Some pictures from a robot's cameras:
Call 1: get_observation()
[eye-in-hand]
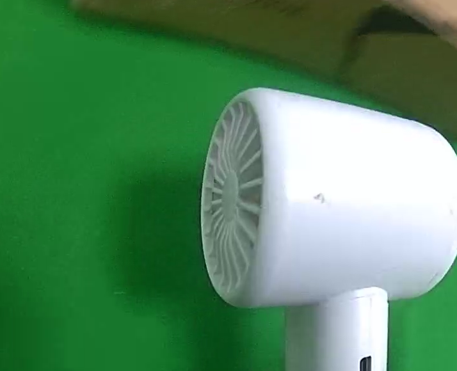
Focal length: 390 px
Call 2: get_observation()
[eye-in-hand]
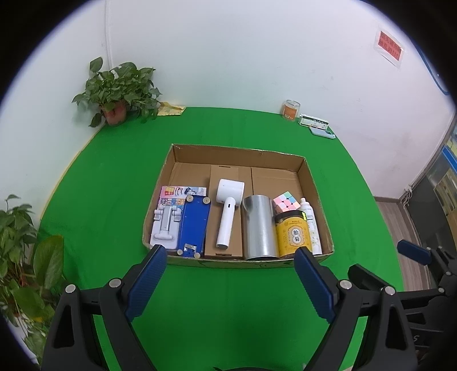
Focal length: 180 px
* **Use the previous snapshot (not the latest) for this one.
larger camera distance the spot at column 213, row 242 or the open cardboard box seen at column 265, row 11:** open cardboard box seen at column 265, row 11
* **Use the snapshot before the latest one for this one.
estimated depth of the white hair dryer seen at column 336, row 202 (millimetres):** 82
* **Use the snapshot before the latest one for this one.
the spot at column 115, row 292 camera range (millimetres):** 137
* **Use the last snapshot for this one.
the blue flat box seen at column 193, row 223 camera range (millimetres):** 367
